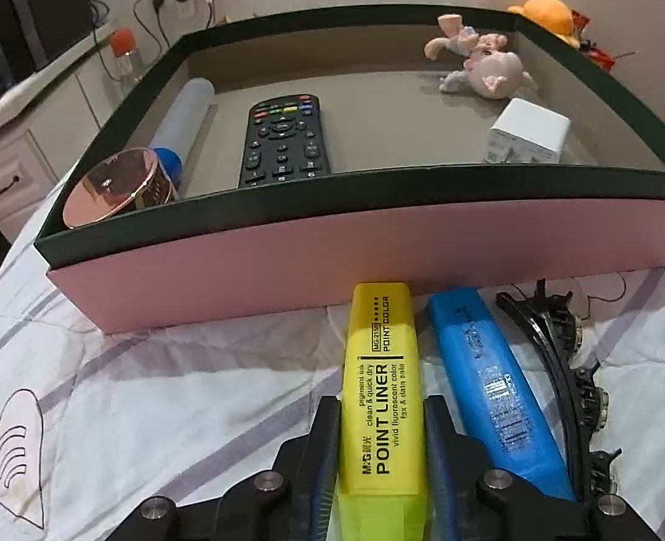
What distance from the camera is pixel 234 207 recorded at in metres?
0.11

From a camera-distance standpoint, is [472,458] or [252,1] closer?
[472,458]

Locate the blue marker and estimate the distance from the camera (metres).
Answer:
(495, 390), 0.106 metres

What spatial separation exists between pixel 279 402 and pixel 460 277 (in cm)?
7.9

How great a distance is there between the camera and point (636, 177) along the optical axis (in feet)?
0.33

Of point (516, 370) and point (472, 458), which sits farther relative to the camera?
point (516, 370)

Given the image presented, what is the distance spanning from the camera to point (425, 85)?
0.826 feet

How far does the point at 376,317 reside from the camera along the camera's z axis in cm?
12.6

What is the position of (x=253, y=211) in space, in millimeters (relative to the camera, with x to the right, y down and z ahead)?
(-23, -17, 109)

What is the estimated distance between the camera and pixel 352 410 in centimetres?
10.6

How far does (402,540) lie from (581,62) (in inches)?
10.65

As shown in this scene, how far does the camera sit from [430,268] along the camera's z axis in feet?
0.43

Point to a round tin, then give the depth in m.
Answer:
(119,192), 0.119 m

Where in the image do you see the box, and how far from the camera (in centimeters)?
(387, 255), 12.5 centimeters

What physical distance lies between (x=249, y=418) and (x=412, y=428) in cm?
5.5

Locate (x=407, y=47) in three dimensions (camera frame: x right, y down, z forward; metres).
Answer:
(0.054, -0.181, 0.265)

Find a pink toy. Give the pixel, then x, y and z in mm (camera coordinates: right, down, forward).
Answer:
[480, 67], at (93, -138, 214)

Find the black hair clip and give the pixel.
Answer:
(566,372)

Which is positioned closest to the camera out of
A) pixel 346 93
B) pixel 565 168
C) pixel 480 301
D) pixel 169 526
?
pixel 169 526

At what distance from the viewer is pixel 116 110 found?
0.17 metres

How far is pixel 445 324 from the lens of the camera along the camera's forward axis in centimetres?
12.5

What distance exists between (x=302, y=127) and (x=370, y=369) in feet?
0.45

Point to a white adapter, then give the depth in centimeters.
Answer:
(529, 130), 16.9 centimeters
